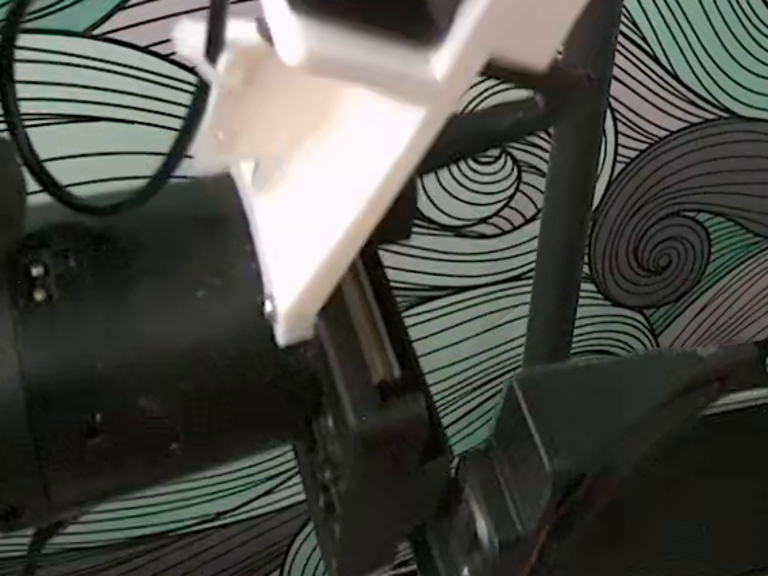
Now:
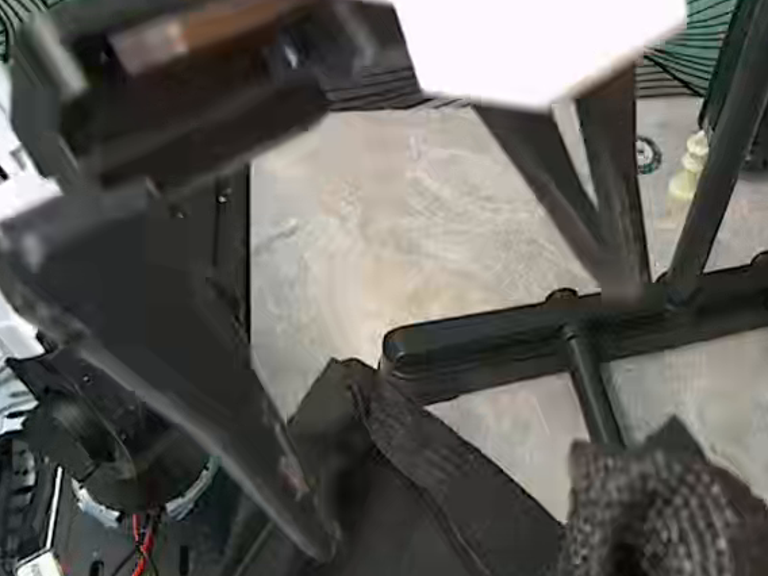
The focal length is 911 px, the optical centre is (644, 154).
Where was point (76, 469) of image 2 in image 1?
out of view
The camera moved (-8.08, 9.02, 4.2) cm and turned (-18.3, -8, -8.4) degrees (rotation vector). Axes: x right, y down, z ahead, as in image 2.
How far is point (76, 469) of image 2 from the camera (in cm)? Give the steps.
In image 1: out of view, so can't triangulate
Depth by eye ≈ 41.2 cm
